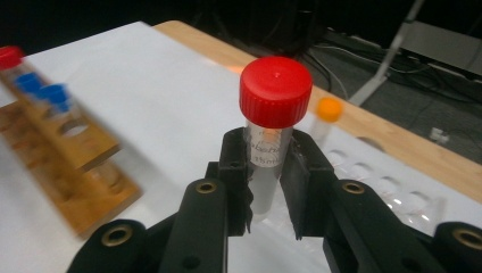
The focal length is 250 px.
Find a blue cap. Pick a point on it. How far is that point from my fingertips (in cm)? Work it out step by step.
Where the fingertips would meet: pixel (260, 150), depth ≈ 11.2 cm
Blue cap: pixel (27, 82), depth ≈ 20.2 cm
Forward = object depth - fingertip depth = 20.2 - 11.2 = 9.0 cm
Right of the fingertips ≈ -18.4 cm
Down from the fingertips ≈ -5.1 cm
Straight-line distance = sqrt(forward^2 + right^2 + down^2) = sqrt(9.0^2 + (-18.4)^2 + (-5.1)^2) = 21.1 cm
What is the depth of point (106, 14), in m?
1.14
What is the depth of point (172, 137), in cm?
33.1
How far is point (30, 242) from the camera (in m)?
0.23
